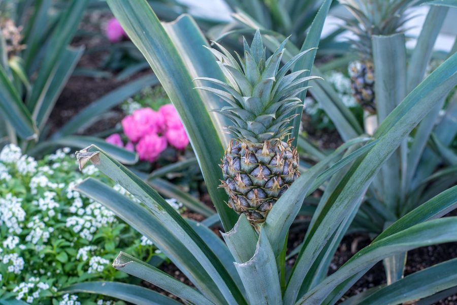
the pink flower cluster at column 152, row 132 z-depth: 128.8 cm
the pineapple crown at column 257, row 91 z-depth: 84.5 cm
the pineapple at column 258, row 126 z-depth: 86.2 cm
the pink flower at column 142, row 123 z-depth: 128.7 cm
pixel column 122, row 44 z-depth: 181.8 cm
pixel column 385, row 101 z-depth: 105.3 cm
